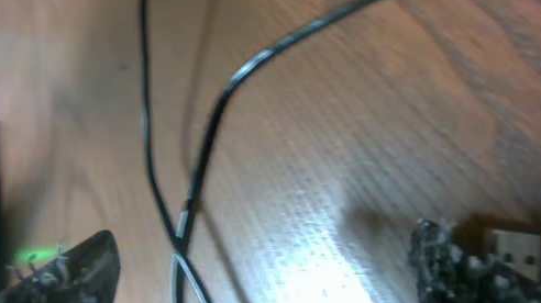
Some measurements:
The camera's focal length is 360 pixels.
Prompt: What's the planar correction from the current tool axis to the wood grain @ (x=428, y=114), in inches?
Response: 2.1 in to the right, then 1.2 in up.

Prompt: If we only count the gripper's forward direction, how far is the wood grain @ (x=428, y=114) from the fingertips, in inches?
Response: 1.2 in.

